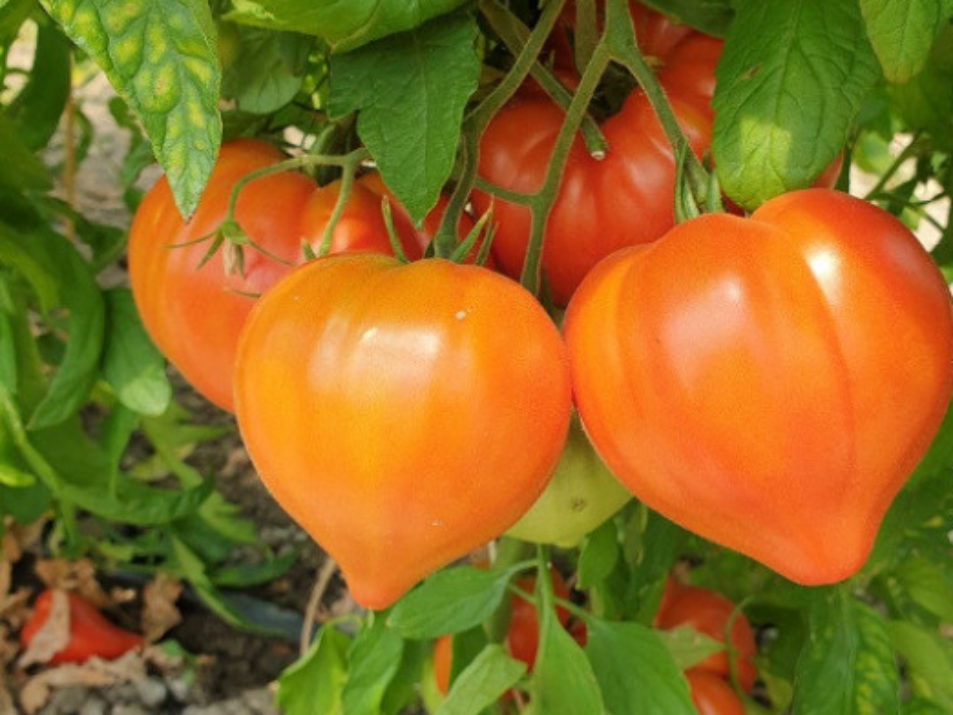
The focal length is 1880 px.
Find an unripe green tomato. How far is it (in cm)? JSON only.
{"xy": [572, 497], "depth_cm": 51.0}
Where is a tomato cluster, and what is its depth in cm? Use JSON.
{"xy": [546, 413], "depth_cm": 43.7}
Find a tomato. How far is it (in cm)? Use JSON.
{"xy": [769, 376], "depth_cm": 41.9}
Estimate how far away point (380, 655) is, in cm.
66.0
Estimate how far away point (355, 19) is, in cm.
44.6
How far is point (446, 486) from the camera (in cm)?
43.1
